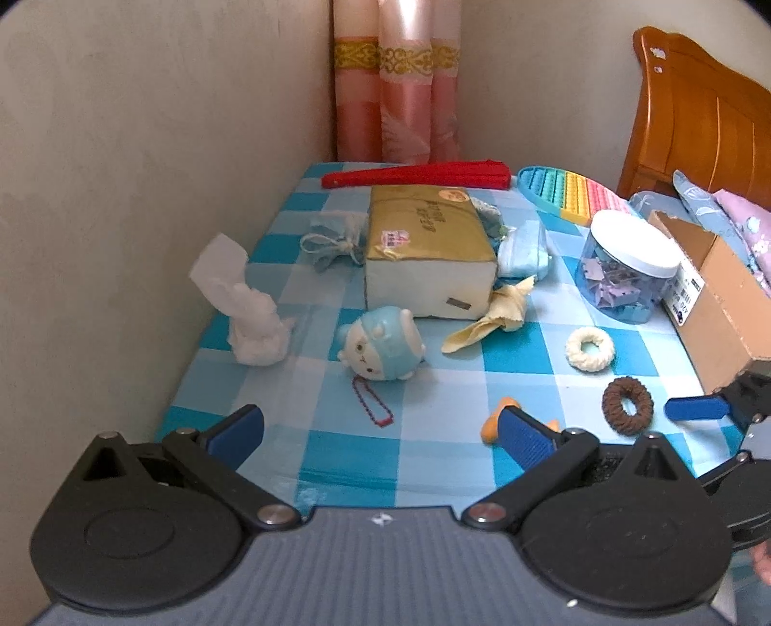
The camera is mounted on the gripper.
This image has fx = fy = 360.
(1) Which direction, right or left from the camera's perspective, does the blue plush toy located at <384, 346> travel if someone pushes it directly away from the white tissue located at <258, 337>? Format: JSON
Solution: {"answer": "right"}
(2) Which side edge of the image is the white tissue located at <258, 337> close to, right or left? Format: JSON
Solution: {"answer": "left"}
